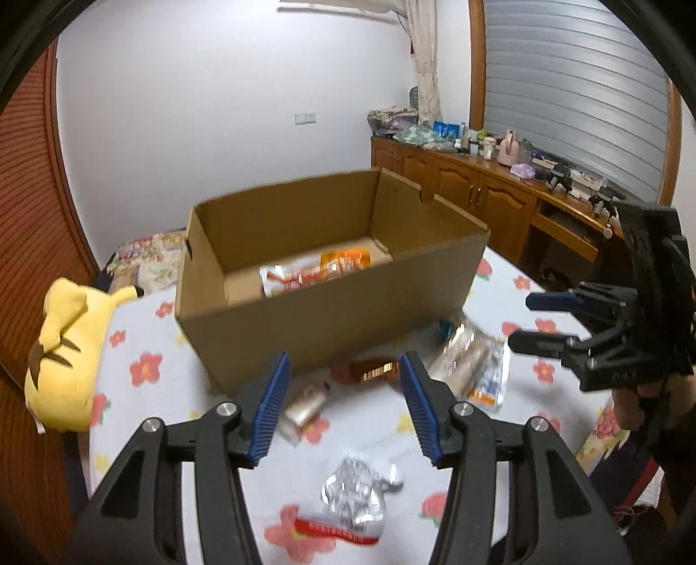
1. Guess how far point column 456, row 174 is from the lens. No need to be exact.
1.4m
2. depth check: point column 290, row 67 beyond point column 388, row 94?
nope
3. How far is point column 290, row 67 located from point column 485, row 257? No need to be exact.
2.0m
